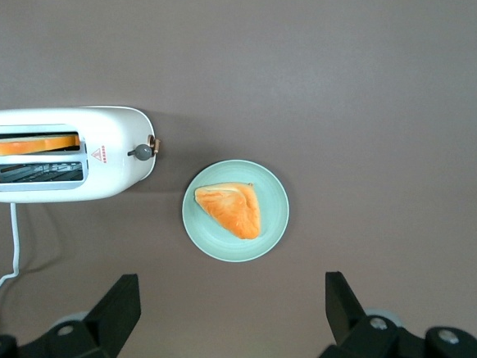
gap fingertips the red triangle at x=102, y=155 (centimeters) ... 34
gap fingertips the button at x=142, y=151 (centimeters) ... 34
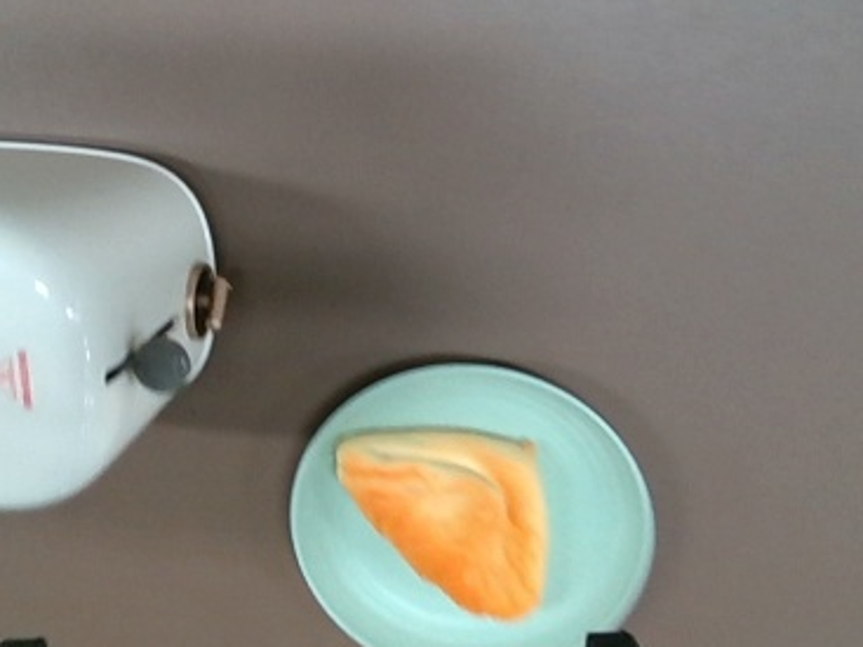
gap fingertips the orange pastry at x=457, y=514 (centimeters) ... 32
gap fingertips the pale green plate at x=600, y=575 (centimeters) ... 39
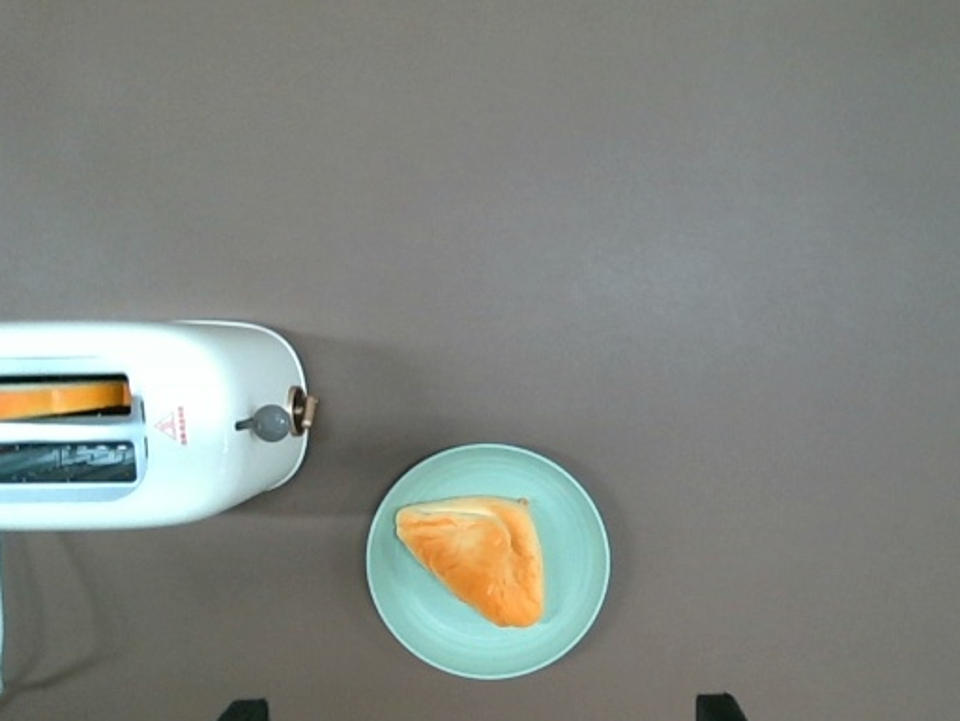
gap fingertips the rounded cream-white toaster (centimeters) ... 35
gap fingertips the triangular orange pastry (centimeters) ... 41
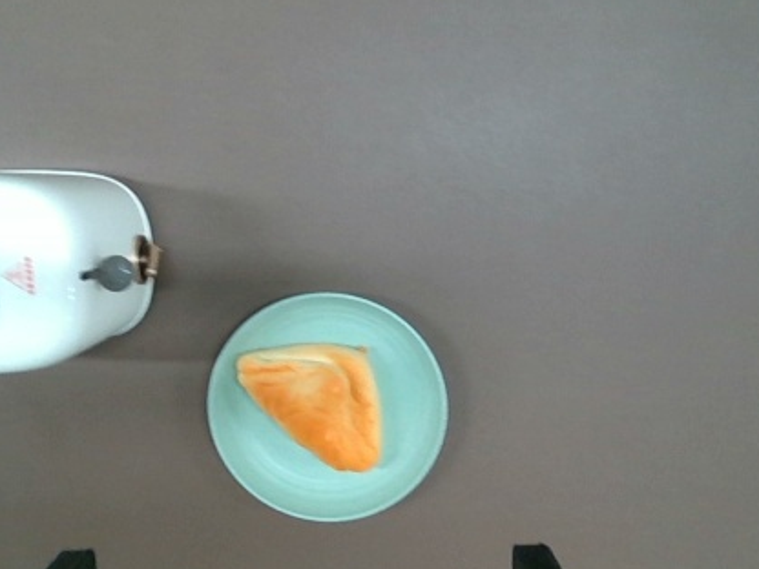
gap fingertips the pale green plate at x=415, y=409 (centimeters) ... 45
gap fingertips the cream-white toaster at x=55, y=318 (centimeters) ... 34
